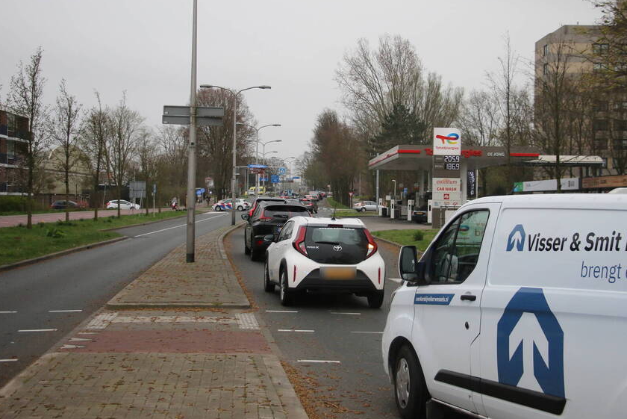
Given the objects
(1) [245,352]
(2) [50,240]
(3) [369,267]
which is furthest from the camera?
(2) [50,240]

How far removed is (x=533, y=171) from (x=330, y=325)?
6265 cm

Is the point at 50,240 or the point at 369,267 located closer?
the point at 369,267

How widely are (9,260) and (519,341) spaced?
17756 mm

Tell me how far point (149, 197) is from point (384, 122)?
24142mm

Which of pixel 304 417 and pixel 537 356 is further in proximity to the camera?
pixel 304 417

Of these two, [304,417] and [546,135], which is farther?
[546,135]

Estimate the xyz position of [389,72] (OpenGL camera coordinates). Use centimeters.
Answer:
(705, 1277, -6750)

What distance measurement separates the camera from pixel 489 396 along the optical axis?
505cm

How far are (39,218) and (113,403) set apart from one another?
4377 cm

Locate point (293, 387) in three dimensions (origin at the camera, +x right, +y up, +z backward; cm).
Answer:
(-19, -171, -707)

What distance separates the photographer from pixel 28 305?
12565 millimetres

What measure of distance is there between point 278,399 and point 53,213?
176 ft

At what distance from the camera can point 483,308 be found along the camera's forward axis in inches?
199

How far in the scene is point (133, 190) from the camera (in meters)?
50.5

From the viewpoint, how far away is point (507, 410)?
15.9ft

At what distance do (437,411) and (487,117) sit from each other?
6424 cm

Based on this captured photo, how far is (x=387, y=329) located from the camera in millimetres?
6511

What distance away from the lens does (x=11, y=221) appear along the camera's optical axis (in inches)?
1635

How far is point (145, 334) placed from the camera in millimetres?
9430

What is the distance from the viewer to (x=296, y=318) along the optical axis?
11610mm

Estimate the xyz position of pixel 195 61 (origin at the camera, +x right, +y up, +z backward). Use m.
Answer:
(-3.25, 4.06, -20.05)

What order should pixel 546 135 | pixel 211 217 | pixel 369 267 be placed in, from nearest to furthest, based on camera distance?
1. pixel 369 267
2. pixel 546 135
3. pixel 211 217
